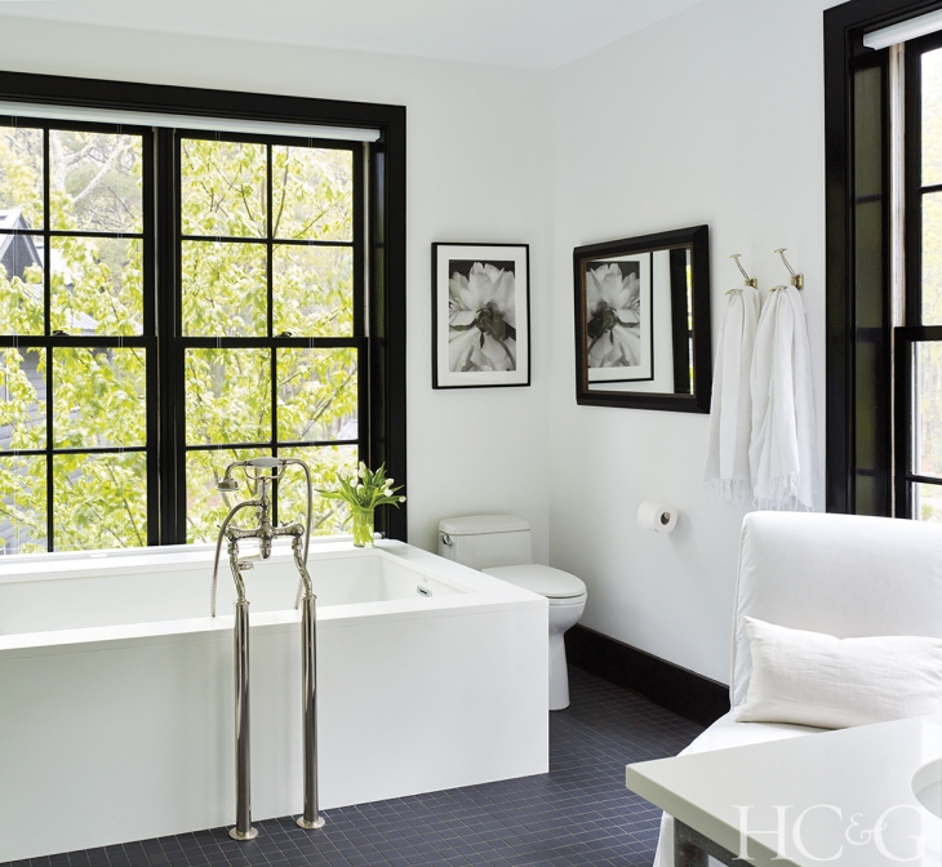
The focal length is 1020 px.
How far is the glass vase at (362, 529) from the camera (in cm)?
402.7
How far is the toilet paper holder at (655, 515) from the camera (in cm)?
373.0
